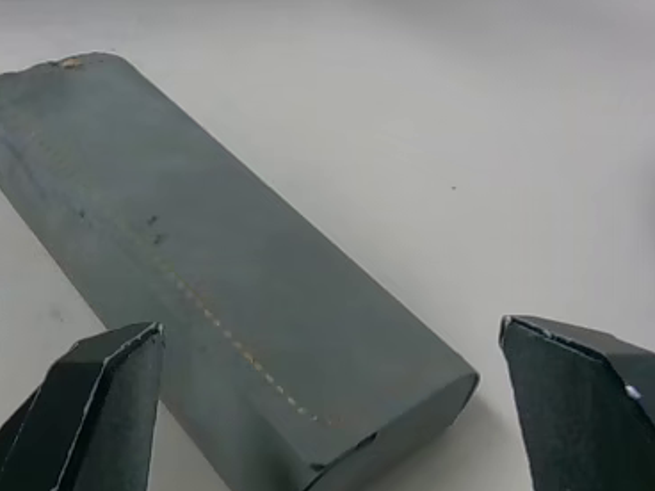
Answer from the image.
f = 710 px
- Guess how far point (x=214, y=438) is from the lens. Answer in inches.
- 5.6 in.
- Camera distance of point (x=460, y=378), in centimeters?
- 14.9 cm.
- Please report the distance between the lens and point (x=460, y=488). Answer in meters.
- 0.161 m.
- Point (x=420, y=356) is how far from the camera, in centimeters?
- 15.0 cm.
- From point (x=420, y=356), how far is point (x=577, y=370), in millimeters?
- 66 mm.
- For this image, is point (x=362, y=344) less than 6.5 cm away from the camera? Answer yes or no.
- No.
